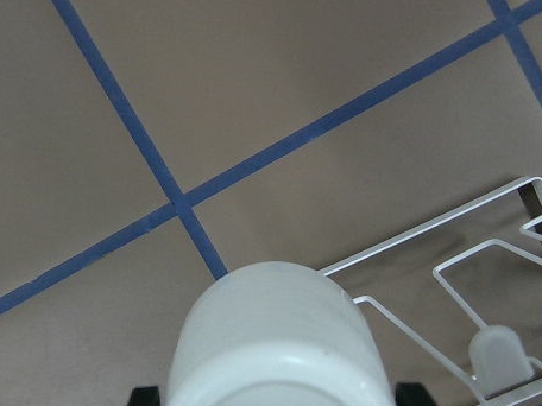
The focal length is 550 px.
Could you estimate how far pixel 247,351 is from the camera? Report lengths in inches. It's roughly 5.1 in from the lens.
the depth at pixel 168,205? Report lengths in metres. It's roughly 0.356 m from the lens.
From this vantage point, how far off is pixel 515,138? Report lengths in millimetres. I'd estimate 362 mm.
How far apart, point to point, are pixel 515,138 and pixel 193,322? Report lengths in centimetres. My estimate is 27.8 cm.
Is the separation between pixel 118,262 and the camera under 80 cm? Yep
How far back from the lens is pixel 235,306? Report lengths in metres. 0.155 m or so.
